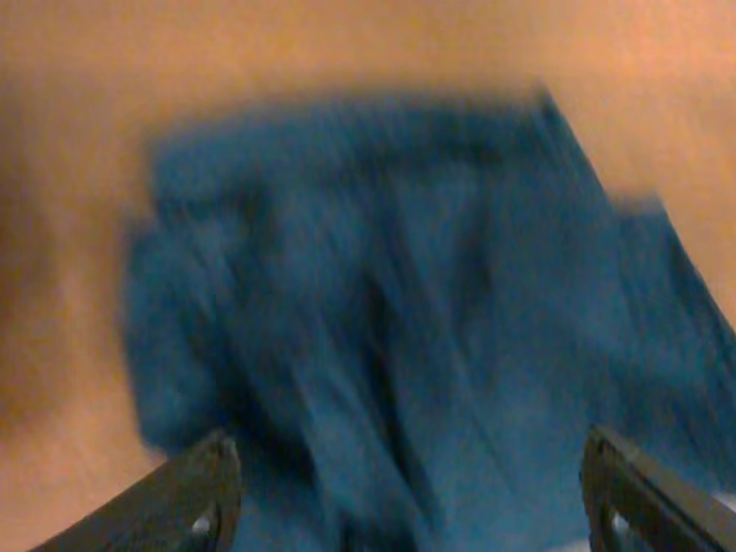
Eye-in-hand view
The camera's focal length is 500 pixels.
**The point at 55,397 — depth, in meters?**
0.266 m.

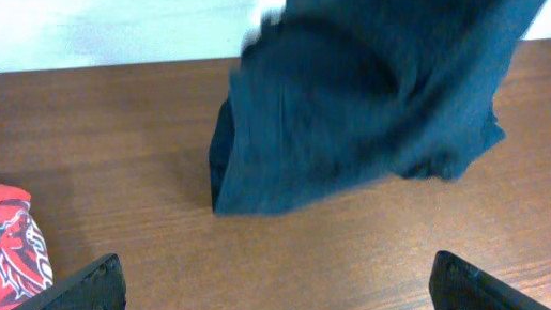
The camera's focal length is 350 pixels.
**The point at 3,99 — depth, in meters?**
0.431 m.

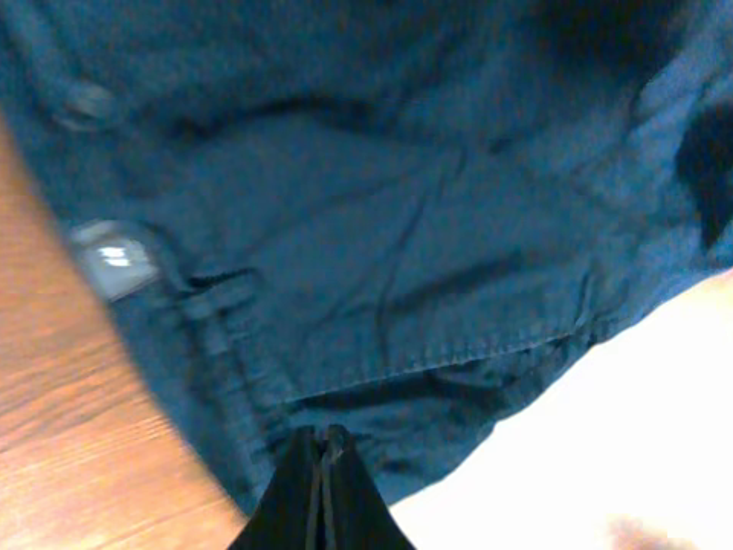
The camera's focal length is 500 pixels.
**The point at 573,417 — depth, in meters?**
0.328 m.

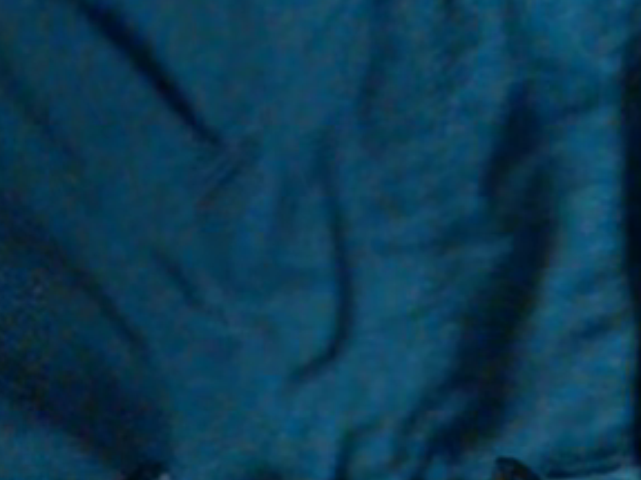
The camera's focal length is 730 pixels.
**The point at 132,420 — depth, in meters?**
0.134 m.

